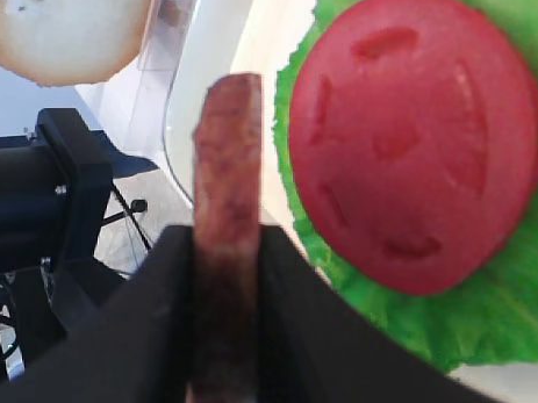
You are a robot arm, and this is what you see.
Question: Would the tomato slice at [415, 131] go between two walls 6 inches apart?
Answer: Yes

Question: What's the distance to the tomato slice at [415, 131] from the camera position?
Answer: Its depth is about 0.15 metres.

